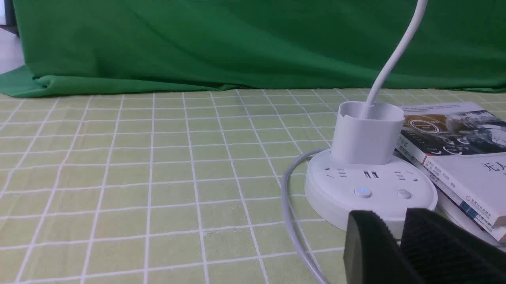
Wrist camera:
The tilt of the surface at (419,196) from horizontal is 6 deg.
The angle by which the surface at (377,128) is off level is 90 deg.
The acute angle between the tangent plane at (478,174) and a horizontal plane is 2 deg.
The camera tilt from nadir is 60 deg.
